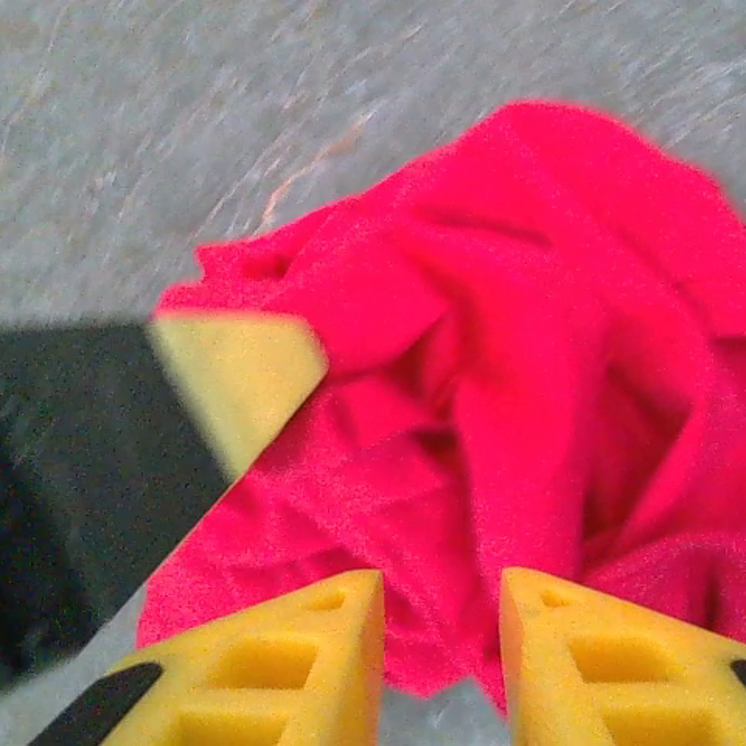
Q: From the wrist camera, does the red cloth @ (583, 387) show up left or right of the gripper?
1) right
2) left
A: 1)
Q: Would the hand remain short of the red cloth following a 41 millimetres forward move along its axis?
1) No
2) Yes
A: 2)
